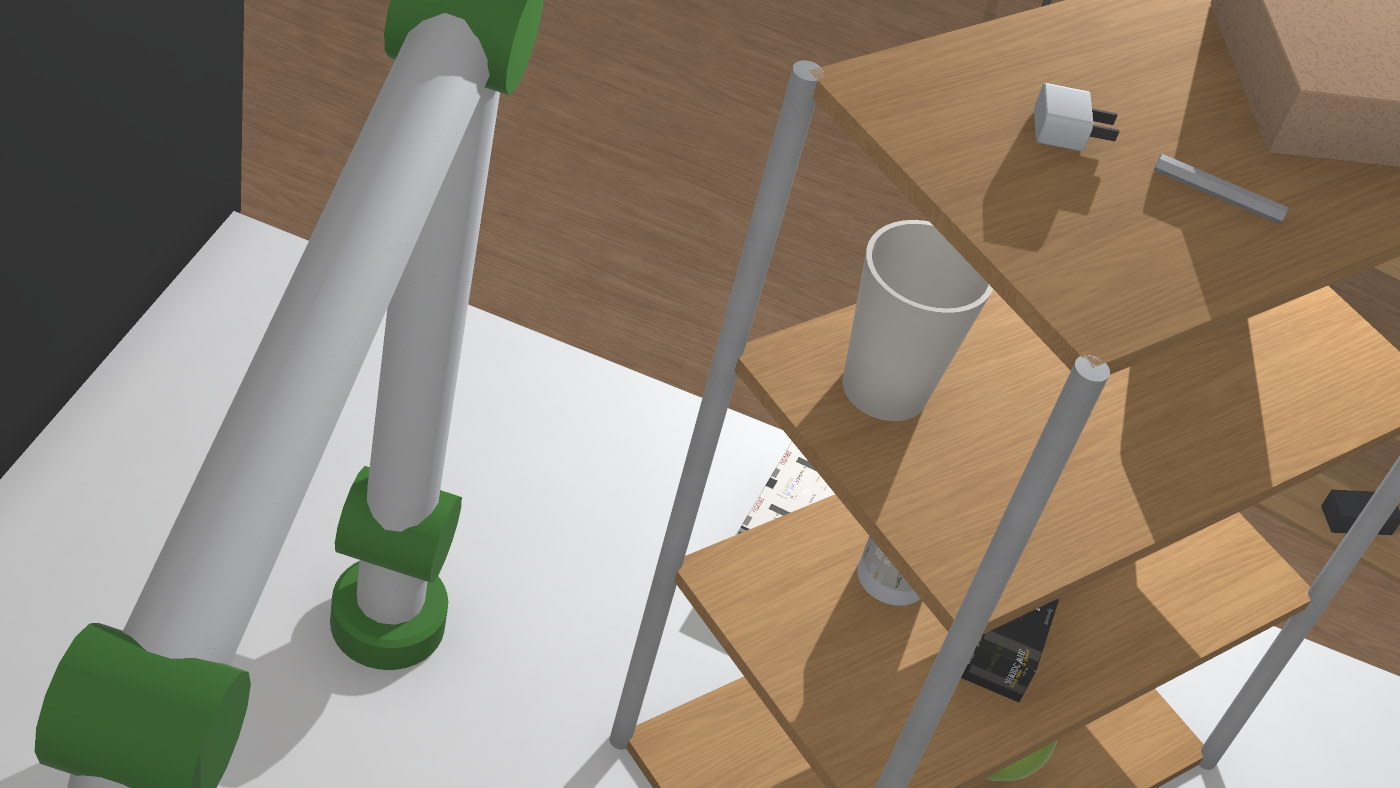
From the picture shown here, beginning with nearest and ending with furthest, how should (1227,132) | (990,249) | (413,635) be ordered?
1. (990,249)
2. (1227,132)
3. (413,635)

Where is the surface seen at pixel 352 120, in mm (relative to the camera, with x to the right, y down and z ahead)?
(-523, -411, 2926)

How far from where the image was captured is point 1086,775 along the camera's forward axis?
4.635 ft

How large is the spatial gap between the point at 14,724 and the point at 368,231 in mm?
556

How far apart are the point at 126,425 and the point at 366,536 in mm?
298

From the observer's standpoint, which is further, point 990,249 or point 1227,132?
point 1227,132

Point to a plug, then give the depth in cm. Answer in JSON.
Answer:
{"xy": [1070, 118], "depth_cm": 92.7}

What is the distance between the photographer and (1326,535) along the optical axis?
2.698 meters

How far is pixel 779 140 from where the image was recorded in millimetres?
969

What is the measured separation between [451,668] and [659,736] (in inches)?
6.17

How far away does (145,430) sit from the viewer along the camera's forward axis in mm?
1483

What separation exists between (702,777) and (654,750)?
0.126 feet

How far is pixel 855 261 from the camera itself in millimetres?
2919

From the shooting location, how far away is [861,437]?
3.465 feet

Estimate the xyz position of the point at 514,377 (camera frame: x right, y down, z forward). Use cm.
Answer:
(-15.2, -1.3, 159.0)

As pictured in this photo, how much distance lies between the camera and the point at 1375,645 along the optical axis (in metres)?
2.590

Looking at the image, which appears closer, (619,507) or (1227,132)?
(1227,132)

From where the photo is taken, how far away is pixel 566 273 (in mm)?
2787
